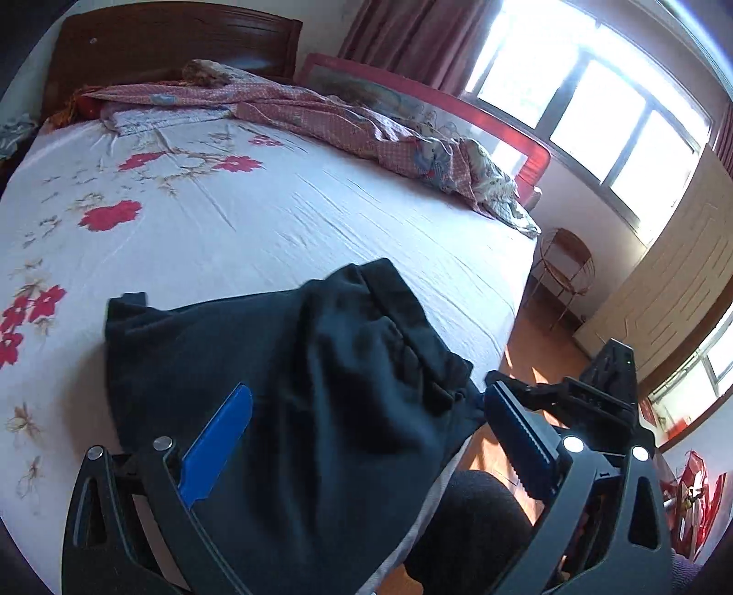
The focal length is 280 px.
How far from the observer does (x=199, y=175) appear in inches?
16.23

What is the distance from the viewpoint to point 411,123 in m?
1.231

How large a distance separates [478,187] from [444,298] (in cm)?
59.2

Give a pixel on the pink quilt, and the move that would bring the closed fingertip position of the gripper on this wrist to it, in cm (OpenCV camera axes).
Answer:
(330,119), offset (-12.0, -65.6, 64.8)

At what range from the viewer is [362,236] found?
0.448 m

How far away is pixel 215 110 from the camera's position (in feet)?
2.388

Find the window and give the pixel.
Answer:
[595,114]

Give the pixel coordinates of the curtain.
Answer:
(403, 36)

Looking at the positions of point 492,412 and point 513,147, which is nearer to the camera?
point 492,412

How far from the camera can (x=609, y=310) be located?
1.475 m

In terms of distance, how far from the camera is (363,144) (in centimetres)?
75.7

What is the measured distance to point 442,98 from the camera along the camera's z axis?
114.8 cm

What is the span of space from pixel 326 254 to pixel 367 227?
134 mm

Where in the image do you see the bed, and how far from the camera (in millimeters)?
[284, 214], 408 millimeters

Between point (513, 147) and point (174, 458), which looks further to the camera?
point (513, 147)

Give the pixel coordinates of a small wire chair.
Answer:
(568, 270)

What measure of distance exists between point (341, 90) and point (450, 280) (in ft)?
5.418

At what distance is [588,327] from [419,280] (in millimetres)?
1968

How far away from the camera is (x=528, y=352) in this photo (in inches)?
52.82

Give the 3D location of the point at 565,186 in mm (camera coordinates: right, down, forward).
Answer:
(1398, -852, 1487)

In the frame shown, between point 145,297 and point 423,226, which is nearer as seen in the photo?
point 145,297

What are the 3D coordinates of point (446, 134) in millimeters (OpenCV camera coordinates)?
(421, -917, 1248)
